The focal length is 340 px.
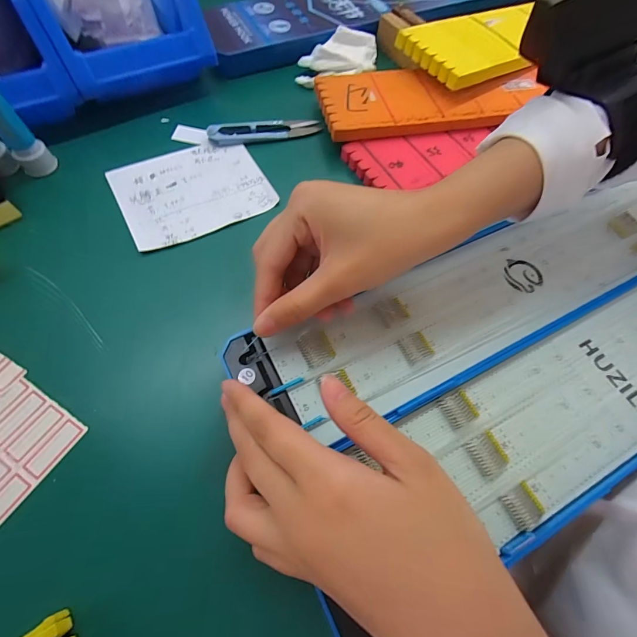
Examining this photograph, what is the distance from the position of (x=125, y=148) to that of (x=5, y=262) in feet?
0.449

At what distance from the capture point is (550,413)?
0.696 ft

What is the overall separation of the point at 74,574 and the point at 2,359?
0.433 feet

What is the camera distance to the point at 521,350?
0.754 feet

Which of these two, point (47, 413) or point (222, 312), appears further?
point (222, 312)

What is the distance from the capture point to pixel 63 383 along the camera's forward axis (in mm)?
209

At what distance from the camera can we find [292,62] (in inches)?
14.40

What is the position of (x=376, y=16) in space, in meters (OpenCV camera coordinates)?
(0.065, -0.336, 0.380)

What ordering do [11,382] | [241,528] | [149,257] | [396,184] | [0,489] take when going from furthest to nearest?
1. [396,184]
2. [149,257]
3. [11,382]
4. [0,489]
5. [241,528]

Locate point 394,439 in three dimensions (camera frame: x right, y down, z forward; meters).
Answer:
(0.034, 0.055, 0.154)

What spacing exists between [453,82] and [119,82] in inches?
11.20

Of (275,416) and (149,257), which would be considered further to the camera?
(149,257)

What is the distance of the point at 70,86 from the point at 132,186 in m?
0.093

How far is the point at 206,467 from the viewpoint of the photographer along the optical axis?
0.692ft

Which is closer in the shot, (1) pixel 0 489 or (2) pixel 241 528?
(2) pixel 241 528

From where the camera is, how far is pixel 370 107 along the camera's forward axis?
1.002 feet

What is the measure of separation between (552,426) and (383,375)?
10.6cm

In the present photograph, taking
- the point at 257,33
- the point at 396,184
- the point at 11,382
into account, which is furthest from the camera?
the point at 257,33

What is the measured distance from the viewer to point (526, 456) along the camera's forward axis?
200 millimetres

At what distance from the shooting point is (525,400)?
215 mm

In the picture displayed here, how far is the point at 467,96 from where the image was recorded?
12.65 inches

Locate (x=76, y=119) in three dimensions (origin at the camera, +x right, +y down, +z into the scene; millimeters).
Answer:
(-207, -170, 292)

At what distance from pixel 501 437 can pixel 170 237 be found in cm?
26.3
